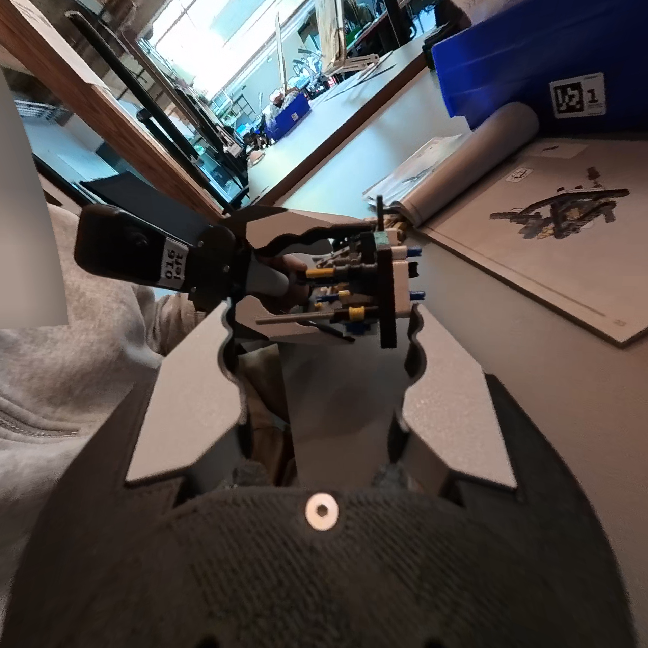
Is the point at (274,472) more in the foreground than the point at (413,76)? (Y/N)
Y
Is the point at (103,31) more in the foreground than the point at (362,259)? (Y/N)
N
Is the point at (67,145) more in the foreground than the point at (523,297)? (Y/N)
N
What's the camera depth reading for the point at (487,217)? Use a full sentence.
Measured from the camera, the point at (487,217) is 224 millimetres away.
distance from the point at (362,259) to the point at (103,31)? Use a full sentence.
The actual distance between the point at (362,259) and the point at (103,31) is close to 6168 millimetres.
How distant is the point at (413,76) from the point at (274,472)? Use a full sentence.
Measured in 3D, the distance from the point at (274,472) to the point at (413,76) is 951 millimetres.
